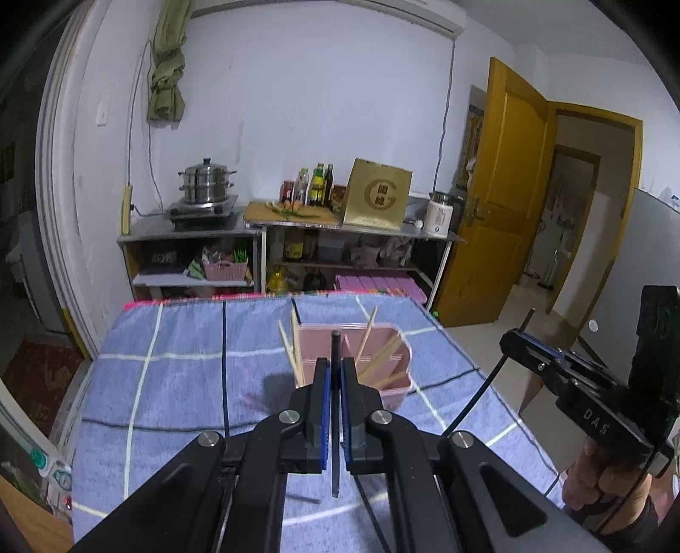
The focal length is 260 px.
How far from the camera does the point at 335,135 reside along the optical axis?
1.340 m

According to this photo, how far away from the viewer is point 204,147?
1.198 metres

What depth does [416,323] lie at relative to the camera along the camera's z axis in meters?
0.618

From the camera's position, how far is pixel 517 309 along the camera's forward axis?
233.1cm

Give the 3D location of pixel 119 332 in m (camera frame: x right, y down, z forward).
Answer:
(-0.471, 0.075, 0.417)

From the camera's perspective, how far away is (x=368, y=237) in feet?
5.442

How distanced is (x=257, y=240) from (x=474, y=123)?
1724 mm

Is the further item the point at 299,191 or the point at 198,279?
the point at 299,191

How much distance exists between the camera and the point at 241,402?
0.367 meters

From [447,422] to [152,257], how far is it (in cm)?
143.1

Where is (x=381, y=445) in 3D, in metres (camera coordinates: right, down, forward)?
(0.014, 0.046, 0.071)

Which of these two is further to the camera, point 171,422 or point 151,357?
point 151,357

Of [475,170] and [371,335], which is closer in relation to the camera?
[371,335]

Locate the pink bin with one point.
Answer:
(397, 340)

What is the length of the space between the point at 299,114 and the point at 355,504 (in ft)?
5.446

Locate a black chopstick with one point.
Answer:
(336, 353)

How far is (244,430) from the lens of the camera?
12.81 inches

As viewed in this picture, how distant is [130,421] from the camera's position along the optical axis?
0.275 meters

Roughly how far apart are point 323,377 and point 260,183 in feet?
5.091
